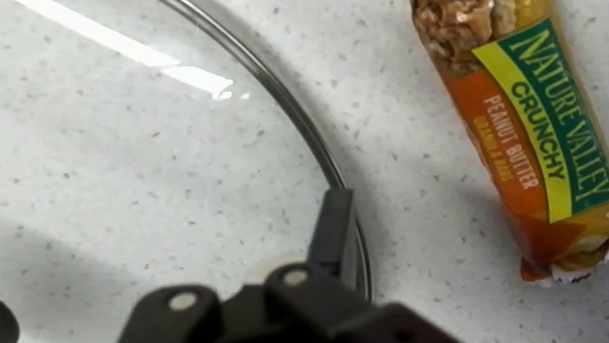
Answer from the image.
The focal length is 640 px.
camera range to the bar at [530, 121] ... 18.7 centimetres
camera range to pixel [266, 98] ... 23.3 centimetres
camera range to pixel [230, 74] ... 23.2 centimetres
